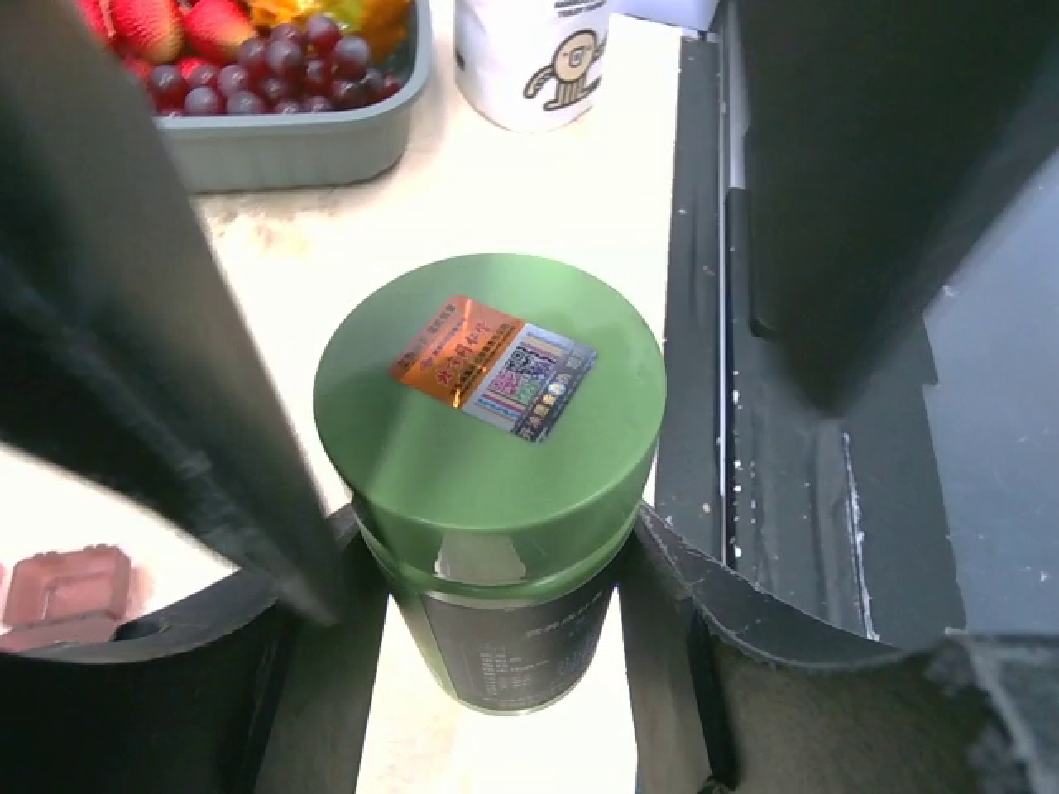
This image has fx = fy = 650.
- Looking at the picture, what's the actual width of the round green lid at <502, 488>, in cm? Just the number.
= 4.6
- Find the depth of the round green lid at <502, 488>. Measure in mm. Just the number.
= 81
